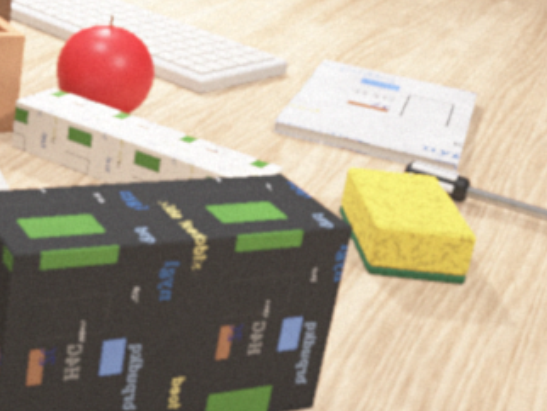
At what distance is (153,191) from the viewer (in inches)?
21.16

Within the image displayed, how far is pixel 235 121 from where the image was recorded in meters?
0.96

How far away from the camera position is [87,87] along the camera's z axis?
34.16 inches

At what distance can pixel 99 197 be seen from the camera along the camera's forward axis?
0.52 meters

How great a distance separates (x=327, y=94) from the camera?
1.04m

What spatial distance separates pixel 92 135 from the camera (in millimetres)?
784

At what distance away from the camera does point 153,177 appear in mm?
771
